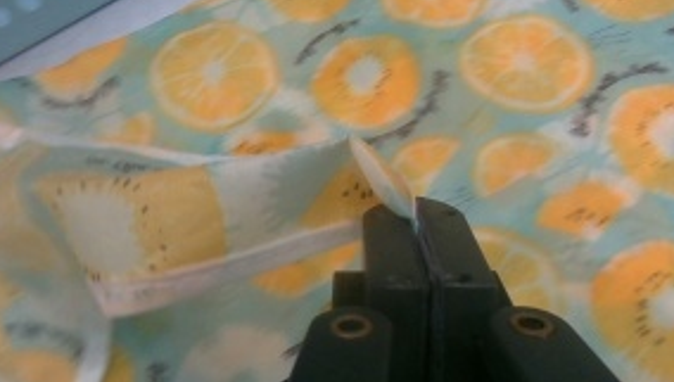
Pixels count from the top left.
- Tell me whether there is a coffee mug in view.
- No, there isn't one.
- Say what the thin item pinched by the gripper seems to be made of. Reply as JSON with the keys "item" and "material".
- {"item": "thin fruit-print item with a pale border", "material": "thin flexible sheet, possibly fabric or plastic"}
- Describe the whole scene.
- A black two-fingered gripper pinches the edge of a thin, flexible item with a fruit print and a pale border. Behind it is a pale teal surface covered with a pattern of orange and yellow fruit slices and dark, script-like marks. Part of a grayish object shows in the top left corner.
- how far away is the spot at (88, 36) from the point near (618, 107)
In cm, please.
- 23.7cm
